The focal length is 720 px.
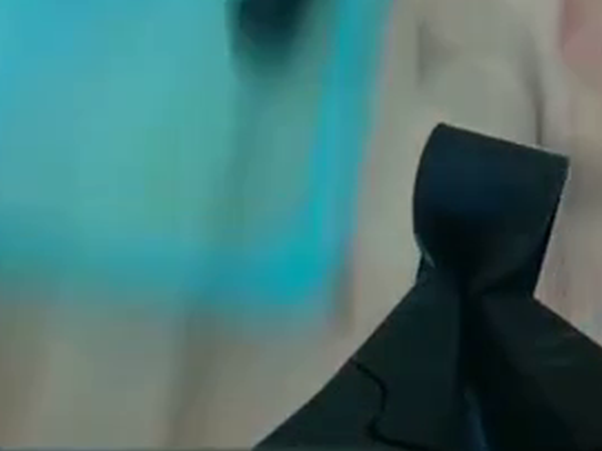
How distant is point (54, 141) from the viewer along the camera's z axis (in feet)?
0.906

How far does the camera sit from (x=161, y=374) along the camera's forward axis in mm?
233

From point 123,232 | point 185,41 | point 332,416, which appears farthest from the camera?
point 185,41

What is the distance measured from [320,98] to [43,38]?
4.72 inches

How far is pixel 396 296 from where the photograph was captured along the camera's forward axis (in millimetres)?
223

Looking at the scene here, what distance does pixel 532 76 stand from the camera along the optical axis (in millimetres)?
239

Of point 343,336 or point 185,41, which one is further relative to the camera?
point 185,41

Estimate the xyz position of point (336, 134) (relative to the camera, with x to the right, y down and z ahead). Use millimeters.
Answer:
(13, -32, 249)

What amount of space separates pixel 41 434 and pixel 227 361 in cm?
6.1

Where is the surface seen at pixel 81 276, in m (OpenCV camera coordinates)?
(-0.072, 0.016, 0.252)

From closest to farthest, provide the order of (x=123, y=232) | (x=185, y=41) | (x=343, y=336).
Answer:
(x=343, y=336) → (x=123, y=232) → (x=185, y=41)

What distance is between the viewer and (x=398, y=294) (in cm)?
22.4

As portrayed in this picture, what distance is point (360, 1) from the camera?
0.873ft

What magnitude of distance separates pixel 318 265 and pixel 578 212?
84 mm

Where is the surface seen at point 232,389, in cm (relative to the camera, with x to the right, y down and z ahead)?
(-2.0, 4.9, 22.6)

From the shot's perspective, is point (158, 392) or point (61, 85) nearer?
point (158, 392)

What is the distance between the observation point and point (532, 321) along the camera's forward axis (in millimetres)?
84

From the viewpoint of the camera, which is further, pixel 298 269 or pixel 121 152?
pixel 121 152

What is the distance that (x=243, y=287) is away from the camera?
0.777ft

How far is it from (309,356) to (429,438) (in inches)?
6.52

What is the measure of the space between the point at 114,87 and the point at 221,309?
10.0cm

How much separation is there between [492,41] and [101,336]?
0.165m

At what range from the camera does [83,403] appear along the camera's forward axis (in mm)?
237
